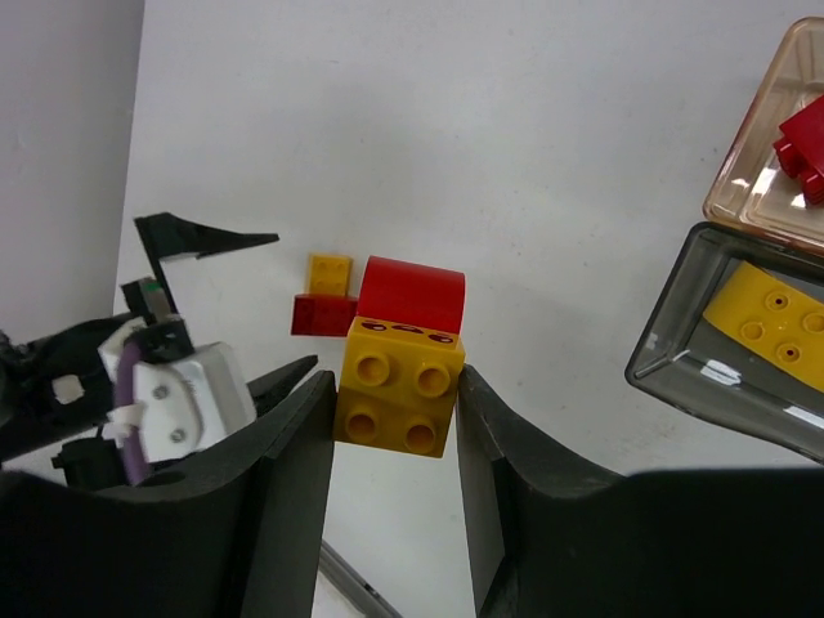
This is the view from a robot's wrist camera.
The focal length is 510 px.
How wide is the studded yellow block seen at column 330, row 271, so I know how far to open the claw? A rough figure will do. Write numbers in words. Thirty-four millimetres
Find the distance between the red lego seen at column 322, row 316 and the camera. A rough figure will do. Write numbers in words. Four hundred twelve millimetres
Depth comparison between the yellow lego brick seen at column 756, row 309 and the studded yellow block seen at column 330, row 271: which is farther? The studded yellow block
